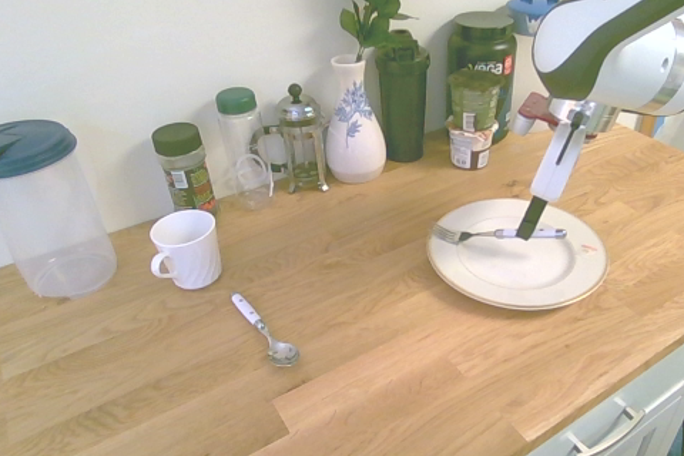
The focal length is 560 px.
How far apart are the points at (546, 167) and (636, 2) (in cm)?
21.7
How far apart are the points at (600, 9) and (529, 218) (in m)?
0.327
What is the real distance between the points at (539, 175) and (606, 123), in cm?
10.5
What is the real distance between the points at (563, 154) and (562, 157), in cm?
0.3
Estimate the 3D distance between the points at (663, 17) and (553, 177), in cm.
22.3
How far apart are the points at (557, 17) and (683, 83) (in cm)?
13.7
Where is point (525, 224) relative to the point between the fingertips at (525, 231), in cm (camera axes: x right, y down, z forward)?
-0.4, -0.9, -1.7
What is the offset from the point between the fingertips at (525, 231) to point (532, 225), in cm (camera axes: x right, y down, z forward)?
0.5, -0.7, -2.1
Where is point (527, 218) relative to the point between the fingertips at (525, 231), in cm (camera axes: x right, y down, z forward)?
-0.1, -1.7, -2.4
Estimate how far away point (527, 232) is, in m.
0.774
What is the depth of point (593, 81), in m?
0.519
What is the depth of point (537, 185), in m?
0.645
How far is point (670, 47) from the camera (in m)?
0.522
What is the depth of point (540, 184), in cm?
64.3
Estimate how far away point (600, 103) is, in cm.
55.2
